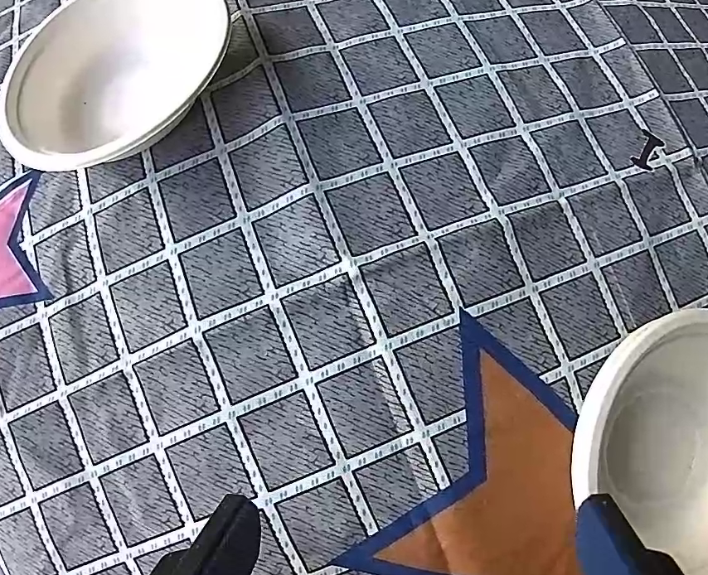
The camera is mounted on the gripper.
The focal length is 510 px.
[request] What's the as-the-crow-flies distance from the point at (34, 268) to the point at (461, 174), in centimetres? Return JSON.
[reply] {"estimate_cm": 22.6}
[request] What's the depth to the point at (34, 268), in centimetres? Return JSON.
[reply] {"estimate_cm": 23.2}
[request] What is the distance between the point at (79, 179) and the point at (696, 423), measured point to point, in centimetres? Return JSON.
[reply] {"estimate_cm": 35.3}
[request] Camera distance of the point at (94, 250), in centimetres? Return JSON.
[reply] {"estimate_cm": 23.6}
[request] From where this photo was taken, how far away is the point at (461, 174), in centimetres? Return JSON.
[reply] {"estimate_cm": 25.0}
